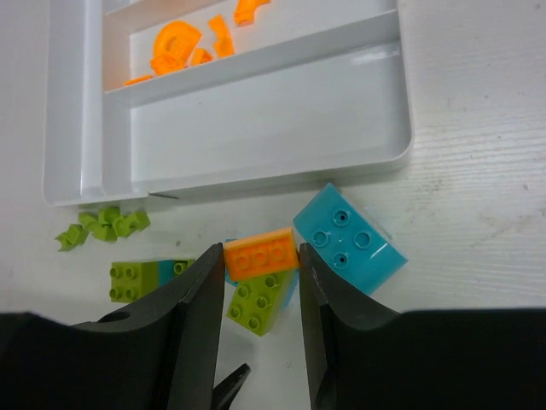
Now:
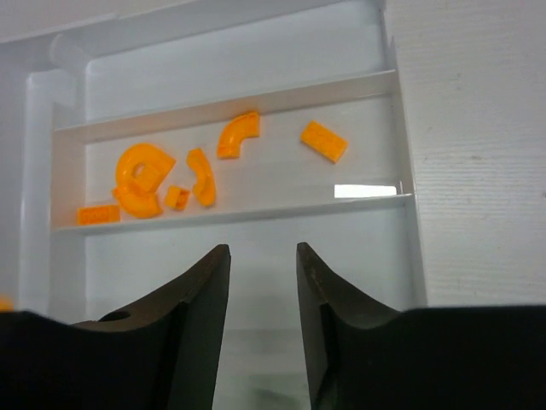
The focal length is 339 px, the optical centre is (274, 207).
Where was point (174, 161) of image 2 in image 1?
[200, 34]
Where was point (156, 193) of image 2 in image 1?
[185, 62]
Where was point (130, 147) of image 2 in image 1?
[164, 26]
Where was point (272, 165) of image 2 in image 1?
[282, 24]
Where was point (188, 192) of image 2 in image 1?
[210, 56]
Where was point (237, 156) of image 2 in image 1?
[252, 22]
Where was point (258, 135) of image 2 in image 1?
[270, 1]
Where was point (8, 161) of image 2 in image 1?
[72, 53]
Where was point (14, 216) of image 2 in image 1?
[77, 98]
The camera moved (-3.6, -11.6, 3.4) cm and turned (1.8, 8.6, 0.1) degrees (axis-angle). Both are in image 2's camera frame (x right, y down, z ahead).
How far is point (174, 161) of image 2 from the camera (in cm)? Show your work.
Same point in image 1: (200, 34)
Lens distortion: small
Without the rotation = (200, 34) rotated by (-1.8, -8.6, -0.1) degrees = (146, 40)
Parallax in y = 40 - 161 = -121 px
Pixels from centre = 40 - 207 = -167 px
Depth = (focal length * move down - pixels from centre * move ahead) / parallax = (339 * (-11.6) - (-167) * 3.4) / (-121) = (-3932.4 - (-567.8)) / (-121) = -3364.6 / (-121) = 27.8 cm
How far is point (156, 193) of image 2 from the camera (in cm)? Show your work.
Same point in image 1: (185, 62)
Lens distortion: small
Without the rotation = (185, 62) rotated by (-1.8, -8.6, -0.1) degrees = (129, 67)
Parallax in y = 67 - 193 = -126 px
Pixels from centre = 67 - 207 = -140 px
Depth = (focal length * move down - pixels from centre * move ahead) / parallax = (339 * (-11.6) - (-140) * 3.4) / (-126) = (-3932.4 - (-476)) / (-126) = -3456.4 / (-126) = 27.4 cm
